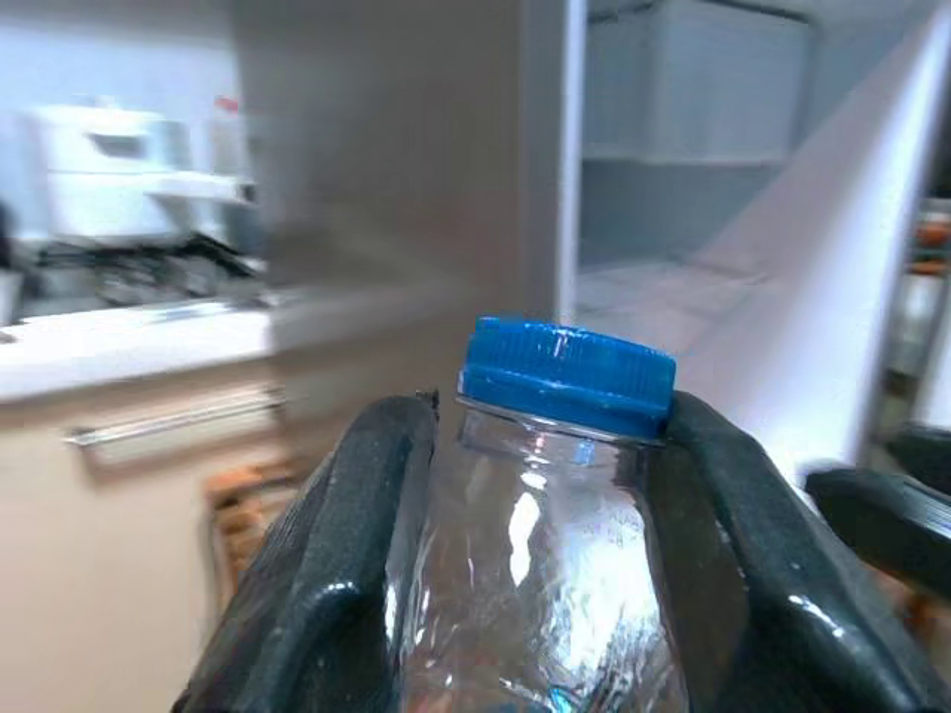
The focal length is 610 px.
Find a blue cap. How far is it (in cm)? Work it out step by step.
Pixel: (565, 373)
Edge pixels: (467, 350), (671, 400)
Span in the image = √((671 − 467)² + (400 − 350)²) = 210 px
True span ≈ 3.0 cm
Distance = focal length × true span ÷ span in the image = 610 × 3.0 ÷ 210 = 8.7 cm
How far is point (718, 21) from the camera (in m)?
0.42
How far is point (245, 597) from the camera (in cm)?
5.9
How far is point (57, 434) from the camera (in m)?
0.60
